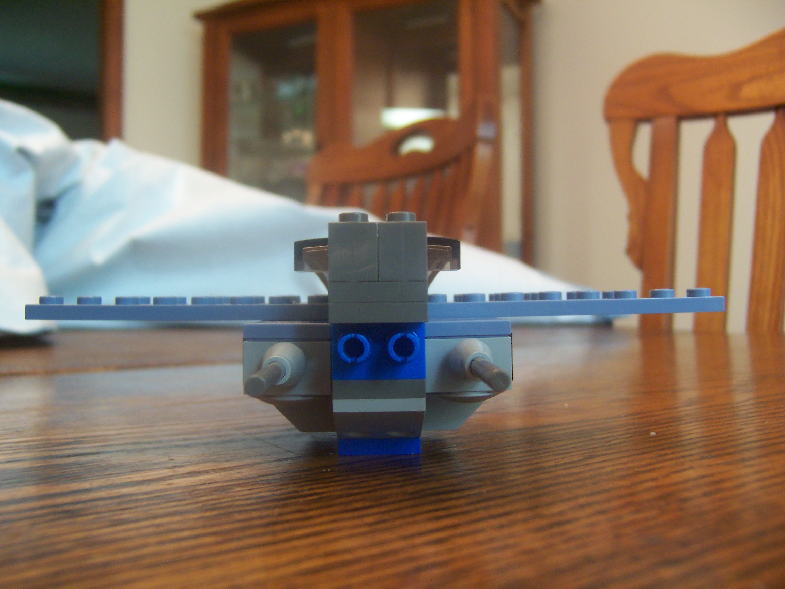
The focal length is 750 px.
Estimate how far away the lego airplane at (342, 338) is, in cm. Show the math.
Opposite edges: (26, 308), (723, 303)
Physical size ≈ 14.8 cm
Size in pixels = √((723 − 26)² + (308 − 303)²) = 697 px
Depth = focal length × physical size ÷ size in pixels = 750 × 14.8 ÷ 697 = 15.9 cm
